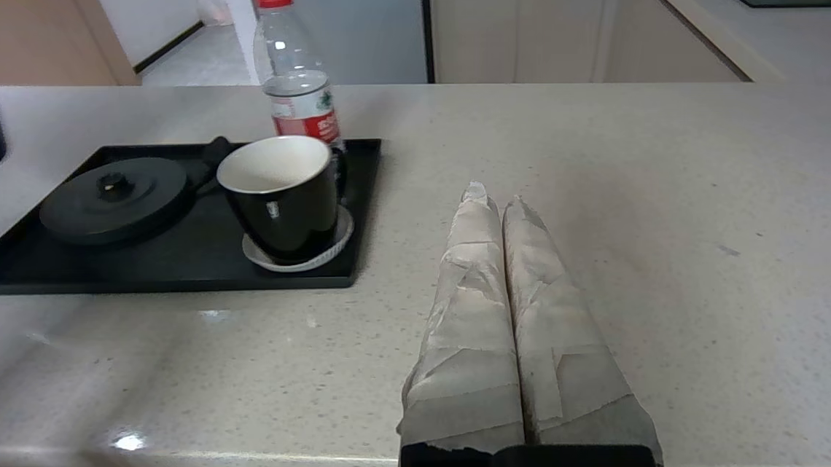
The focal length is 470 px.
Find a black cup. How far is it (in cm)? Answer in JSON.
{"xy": [274, 172], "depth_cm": 42.1}
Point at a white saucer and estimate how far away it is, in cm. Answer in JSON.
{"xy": [258, 258], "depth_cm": 42.5}
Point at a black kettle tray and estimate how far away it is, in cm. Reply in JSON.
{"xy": [186, 259], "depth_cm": 43.7}
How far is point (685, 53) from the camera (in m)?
1.127
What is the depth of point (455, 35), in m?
1.841
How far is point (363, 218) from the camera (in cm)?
47.3
